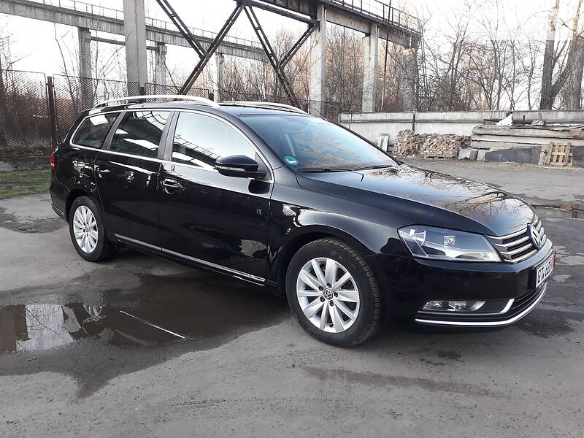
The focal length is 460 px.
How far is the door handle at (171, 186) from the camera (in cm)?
328.4
